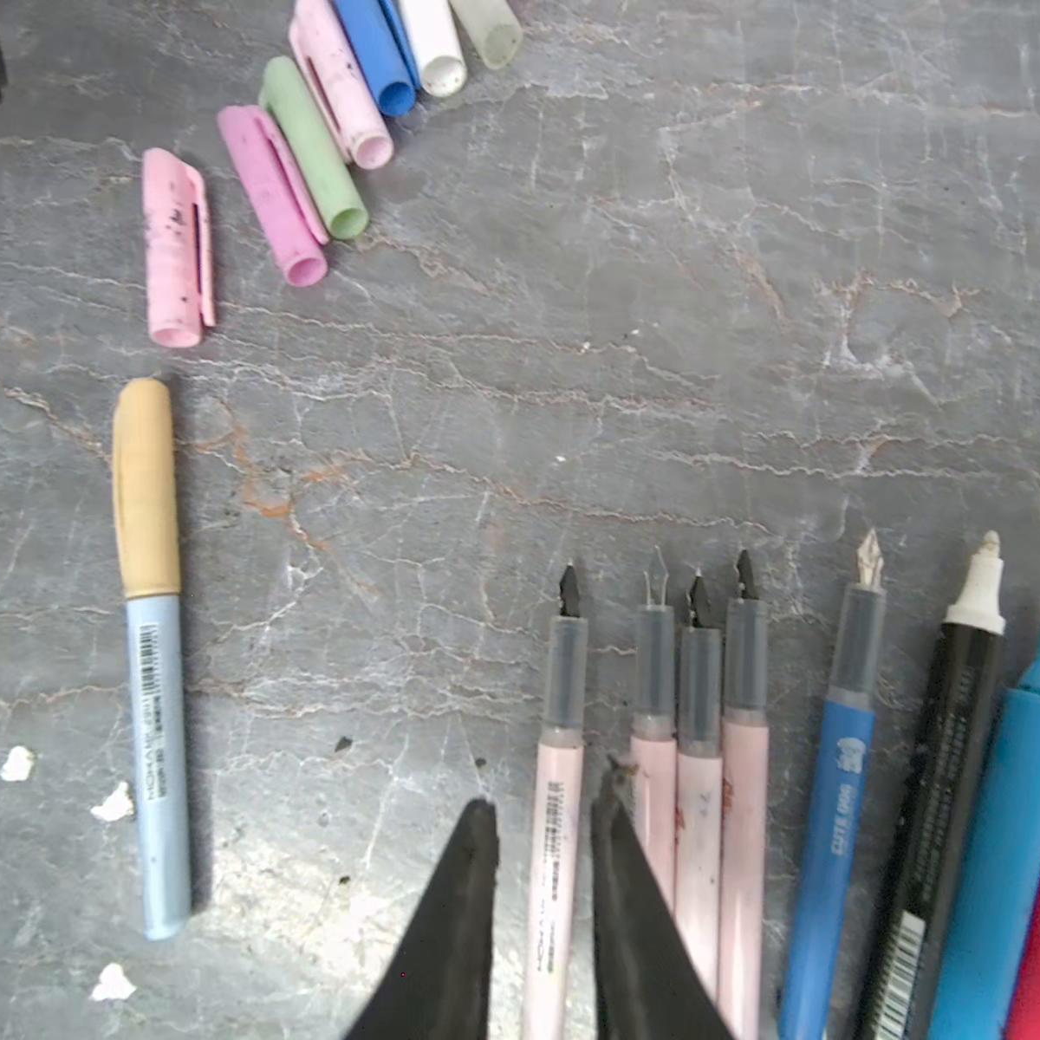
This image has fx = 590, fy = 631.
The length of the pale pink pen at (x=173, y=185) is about 6.0 centimetres.
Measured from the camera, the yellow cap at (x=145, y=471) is 16.7 centimetres away.
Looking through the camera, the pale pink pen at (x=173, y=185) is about 18.4 centimetres away.
